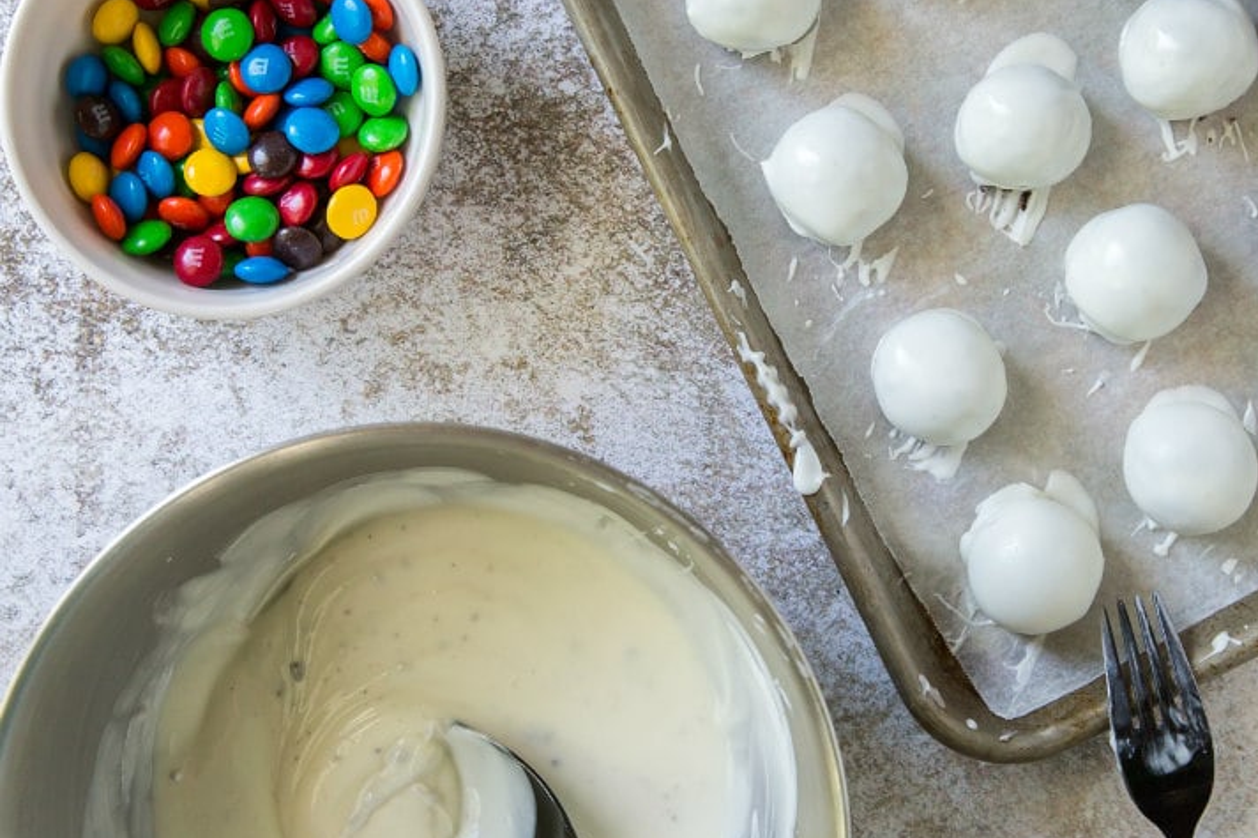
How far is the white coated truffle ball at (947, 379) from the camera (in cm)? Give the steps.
Edge pixels: (938, 309), (938, 448)
Physical size ~ 3.7 cm
Size in the image = 448 - 309 = 139 px
Focal length ~ 3040 px
Distance = focal length * physical size / size in the image = 3040 * 3.7 / 139 = 80.9 cm
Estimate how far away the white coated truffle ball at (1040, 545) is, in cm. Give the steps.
Edge pixels: (1054, 473), (1054, 634)
Physical size ~ 4.2 cm
Size in the image = 634 - 473 = 161 px
Distance = focal length * physical size / size in the image = 3040 * 4.2 / 161 = 79.3 cm
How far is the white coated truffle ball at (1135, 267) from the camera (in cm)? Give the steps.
Edge pixels: (1063, 275), (1208, 275)
Physical size ~ 3.8 cm
Size in the image = 1208 - 1063 = 145 px
Distance = focal length * physical size / size in the image = 3040 * 3.8 / 145 = 79.7 cm
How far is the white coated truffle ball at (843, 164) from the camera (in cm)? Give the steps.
Edge pixels: (788, 225), (896, 125)
Physical size ~ 3.9 cm
Size in the image = sqrt((896 - 788)**2 + (225 - 125)**2) = 147 px
Distance = focal length * physical size / size in the image = 3040 * 3.9 / 147 = 80.7 cm
